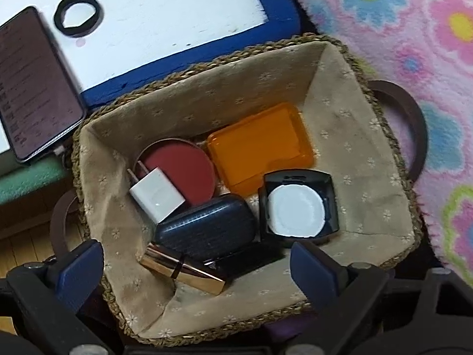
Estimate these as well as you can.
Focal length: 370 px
Can you see whether the orange case or the lined wicker basket is farther from the camera?
a) the lined wicker basket
b) the orange case
-> b) the orange case
Can you estimate how wide the white charger actually is?
a) 1.8 centimetres
b) 3.5 centimetres
-> b) 3.5 centimetres
Estimate how far from the lens the gold lipstick is.
a) 14.0 centimetres
b) 29.2 centimetres
-> b) 29.2 centimetres
